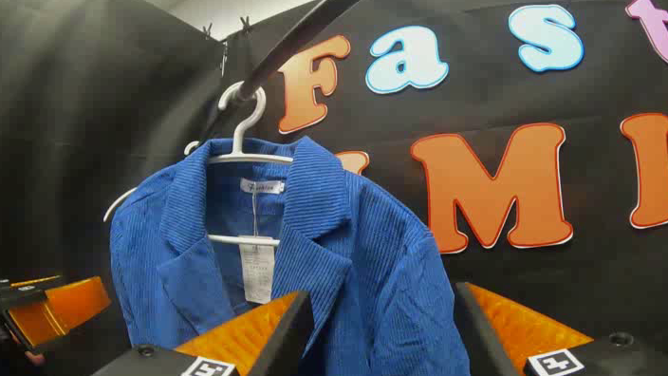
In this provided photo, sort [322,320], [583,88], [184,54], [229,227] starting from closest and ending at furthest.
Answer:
[322,320] < [229,227] < [583,88] < [184,54]

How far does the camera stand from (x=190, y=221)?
10.94 inches

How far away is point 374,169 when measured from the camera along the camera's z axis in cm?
72.7

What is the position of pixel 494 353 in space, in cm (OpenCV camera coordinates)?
(5.3, 6.9, 8.2)

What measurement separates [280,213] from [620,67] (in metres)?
0.794

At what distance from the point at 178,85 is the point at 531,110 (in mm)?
1090

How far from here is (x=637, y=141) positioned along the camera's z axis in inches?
15.72

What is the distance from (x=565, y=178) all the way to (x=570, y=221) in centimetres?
10.4

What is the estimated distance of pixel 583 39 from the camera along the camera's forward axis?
46.0 cm

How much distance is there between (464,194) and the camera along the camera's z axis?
61.2 cm

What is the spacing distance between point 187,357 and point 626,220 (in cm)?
73.7

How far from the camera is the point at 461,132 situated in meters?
0.622

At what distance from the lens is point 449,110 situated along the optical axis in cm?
64.0

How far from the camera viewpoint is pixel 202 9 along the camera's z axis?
1.902m

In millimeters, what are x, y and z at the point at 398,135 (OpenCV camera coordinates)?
(152, -142, 703)

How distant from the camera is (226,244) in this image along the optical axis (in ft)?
1.057

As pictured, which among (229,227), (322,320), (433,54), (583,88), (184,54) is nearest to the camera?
(322,320)

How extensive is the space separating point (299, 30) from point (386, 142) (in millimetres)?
541

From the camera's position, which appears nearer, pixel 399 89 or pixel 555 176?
pixel 555 176

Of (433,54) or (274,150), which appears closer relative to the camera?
(274,150)

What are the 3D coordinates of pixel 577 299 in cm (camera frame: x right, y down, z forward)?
(50.8, 29.7, 45.9)

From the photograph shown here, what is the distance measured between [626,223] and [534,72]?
448 mm

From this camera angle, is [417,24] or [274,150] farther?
[417,24]
